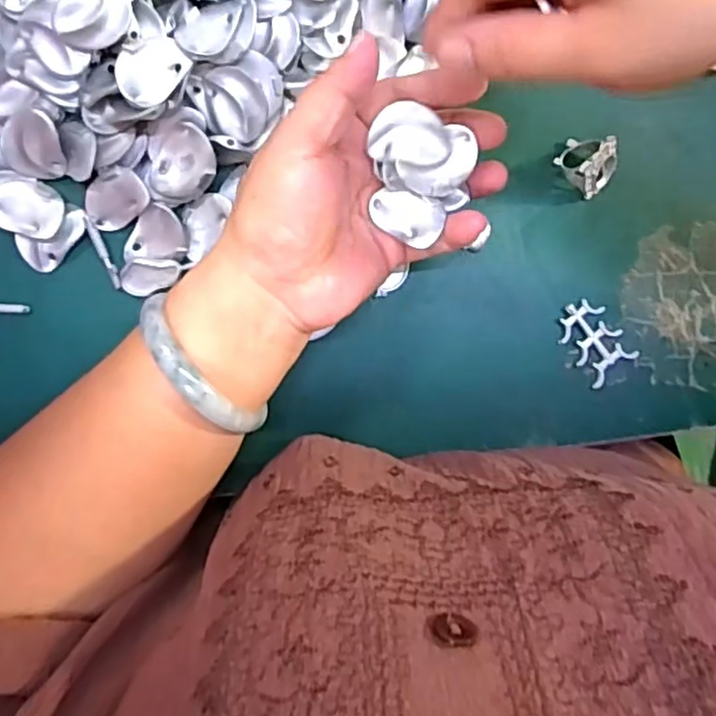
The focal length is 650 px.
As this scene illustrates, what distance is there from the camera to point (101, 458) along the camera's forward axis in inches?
10.01

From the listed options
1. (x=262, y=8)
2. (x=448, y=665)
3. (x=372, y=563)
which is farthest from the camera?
(x=262, y=8)

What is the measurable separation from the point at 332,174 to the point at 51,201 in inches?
5.87

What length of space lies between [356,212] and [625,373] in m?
0.163

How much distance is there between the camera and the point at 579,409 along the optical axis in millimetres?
335

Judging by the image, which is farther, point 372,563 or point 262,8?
point 262,8

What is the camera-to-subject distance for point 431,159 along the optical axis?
0.260m

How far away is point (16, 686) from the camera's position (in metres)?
0.225

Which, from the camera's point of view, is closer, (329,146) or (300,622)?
(300,622)

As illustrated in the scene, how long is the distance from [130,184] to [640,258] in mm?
256

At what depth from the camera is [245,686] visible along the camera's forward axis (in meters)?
0.192

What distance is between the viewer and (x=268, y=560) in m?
0.227

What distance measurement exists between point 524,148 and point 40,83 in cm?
23.4

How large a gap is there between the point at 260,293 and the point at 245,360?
0.027 metres

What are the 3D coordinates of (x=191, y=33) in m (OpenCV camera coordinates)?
(-0.073, -0.144, 0.268)

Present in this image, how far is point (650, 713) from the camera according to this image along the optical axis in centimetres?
18.7

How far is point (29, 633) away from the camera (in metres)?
0.233

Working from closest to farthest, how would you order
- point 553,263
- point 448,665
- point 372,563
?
point 448,665 < point 372,563 < point 553,263

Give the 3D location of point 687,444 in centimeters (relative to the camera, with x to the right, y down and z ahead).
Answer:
(54.3, 13.0, 111.5)

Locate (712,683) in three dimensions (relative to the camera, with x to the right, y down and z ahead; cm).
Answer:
(9.3, 8.3, 18.8)

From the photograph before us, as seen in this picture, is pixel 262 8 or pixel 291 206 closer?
pixel 291 206

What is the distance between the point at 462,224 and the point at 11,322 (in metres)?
0.213

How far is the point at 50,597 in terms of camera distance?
252 mm
